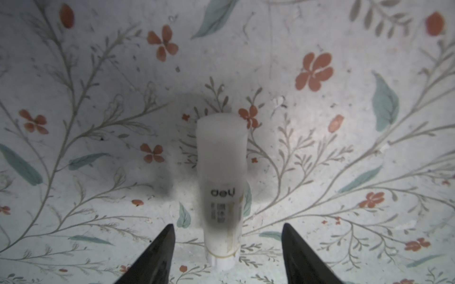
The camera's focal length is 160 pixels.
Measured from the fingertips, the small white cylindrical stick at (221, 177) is 4.3 centimetres away.
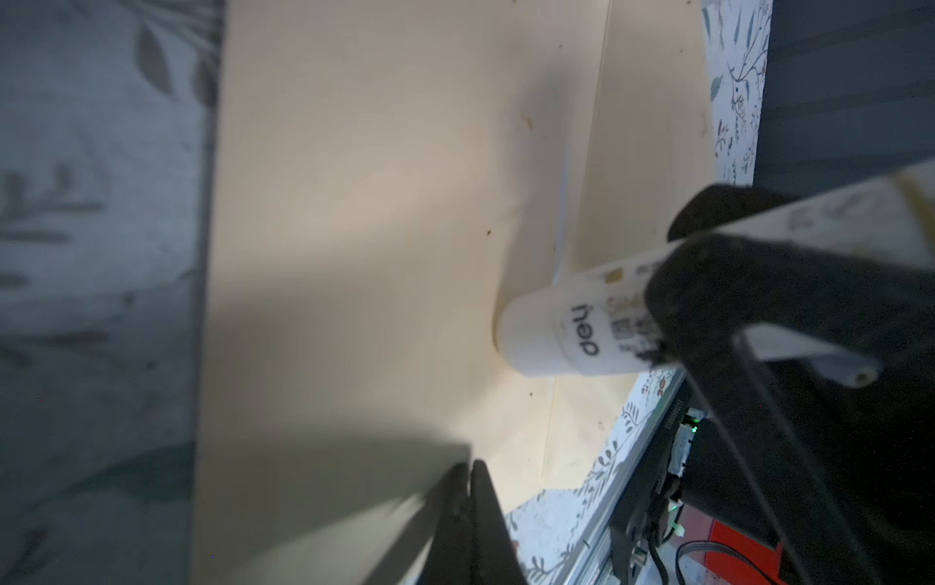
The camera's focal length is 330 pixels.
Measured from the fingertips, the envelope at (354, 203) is 7.7 centimetres away.
